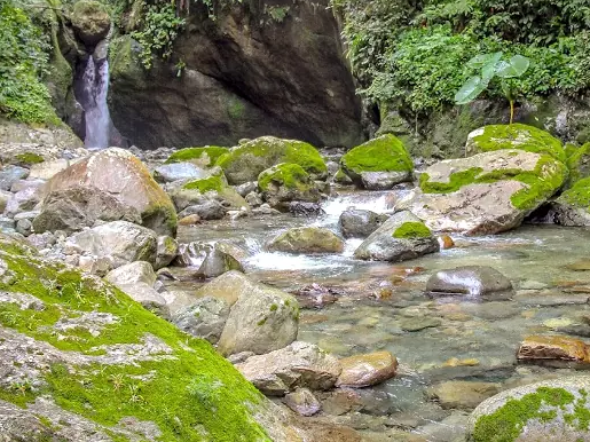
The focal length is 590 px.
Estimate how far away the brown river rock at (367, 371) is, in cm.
337.7
